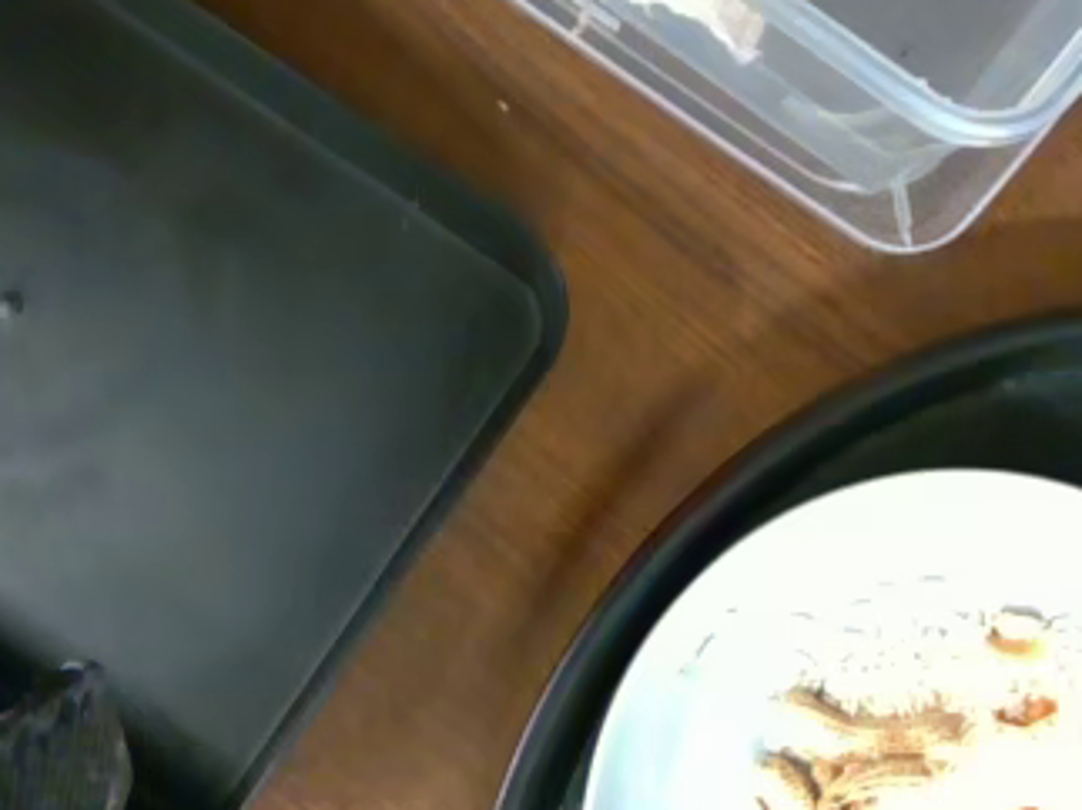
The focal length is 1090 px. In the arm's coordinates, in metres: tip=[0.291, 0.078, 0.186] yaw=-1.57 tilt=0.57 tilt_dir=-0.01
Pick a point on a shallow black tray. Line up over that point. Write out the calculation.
Shallow black tray: pixel (72, 346)
Going straight down, the gripper lands at: (649, 547)
Gap right in the image ≈ -0.158 m
Gap up in the image ≈ 0.051 m
Image right, in the arm's axes = (cos(yaw), sin(yaw)) = (cos(-1.57), sin(-1.57)) = (0.001, -1.000)
Image up, in the arm's axes = (-sin(yaw), cos(yaw)) = (1.000, 0.001)
Move = gap right × image right + gap up × image up = -0.158 × (0.001, -1.000) + 0.051 × (1.000, 0.001) = (0.051, 0.158) m
Goal = tip + move = (0.291, 0.078) + (0.051, 0.158) = (0.342, 0.236) m
Length of the move = √(0.051² + 0.158²) = 0.166 m
Lined up before the move (within 0.02 m)? 0.166 ≥ 0.02, so no
